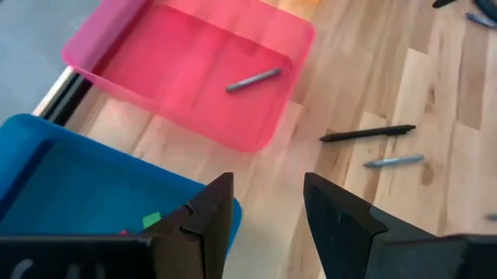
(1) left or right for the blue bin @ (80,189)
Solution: left
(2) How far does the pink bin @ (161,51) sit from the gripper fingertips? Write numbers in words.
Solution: thirteen inches
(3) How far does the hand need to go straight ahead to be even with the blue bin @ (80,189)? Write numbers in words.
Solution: six inches
